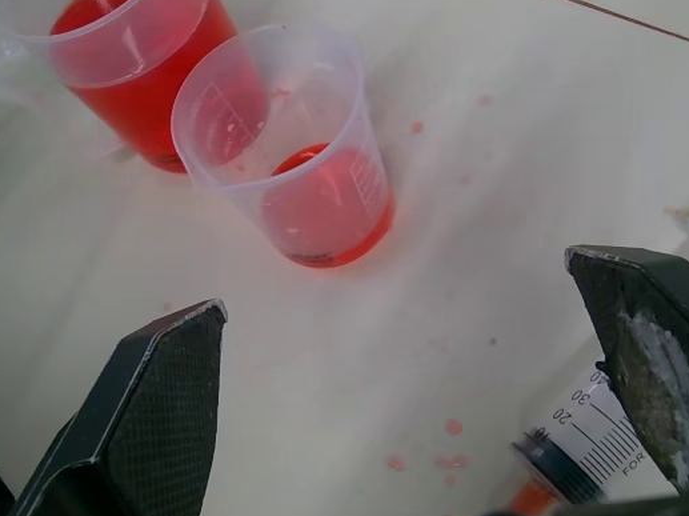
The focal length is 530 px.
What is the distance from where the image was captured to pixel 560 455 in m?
0.188

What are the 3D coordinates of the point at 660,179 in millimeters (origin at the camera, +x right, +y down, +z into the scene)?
(139, -35, 230)

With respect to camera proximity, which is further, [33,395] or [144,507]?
[33,395]

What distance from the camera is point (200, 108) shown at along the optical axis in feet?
0.729

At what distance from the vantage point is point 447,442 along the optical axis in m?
0.202

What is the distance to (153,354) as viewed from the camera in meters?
0.074

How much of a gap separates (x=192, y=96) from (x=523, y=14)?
0.183m

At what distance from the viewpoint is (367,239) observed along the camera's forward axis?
9.29 inches

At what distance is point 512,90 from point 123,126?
0.665ft

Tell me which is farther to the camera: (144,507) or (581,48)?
(581,48)

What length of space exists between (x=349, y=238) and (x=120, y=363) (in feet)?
0.528

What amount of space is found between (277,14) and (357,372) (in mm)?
219

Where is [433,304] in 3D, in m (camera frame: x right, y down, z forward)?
(0.039, 0.020, 0.227)

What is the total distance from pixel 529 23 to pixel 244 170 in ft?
0.562

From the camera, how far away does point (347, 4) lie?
308mm

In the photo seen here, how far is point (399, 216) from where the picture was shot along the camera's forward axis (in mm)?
247

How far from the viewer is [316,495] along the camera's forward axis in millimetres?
204

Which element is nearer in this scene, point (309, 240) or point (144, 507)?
point (144, 507)

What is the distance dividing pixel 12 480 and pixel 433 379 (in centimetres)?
19.6

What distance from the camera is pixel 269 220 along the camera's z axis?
0.209 metres

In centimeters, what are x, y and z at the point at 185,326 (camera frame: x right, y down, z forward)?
(-2.6, 1.1, 8.6)
